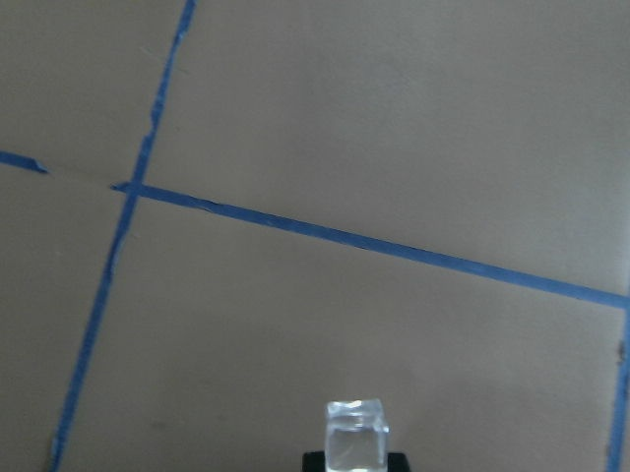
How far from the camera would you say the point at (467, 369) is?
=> 34.6 cm
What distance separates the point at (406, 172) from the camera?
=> 36.9 cm
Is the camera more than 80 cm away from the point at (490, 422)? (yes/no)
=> no
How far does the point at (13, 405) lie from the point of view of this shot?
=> 34.8 cm
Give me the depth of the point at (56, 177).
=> 37.5 cm
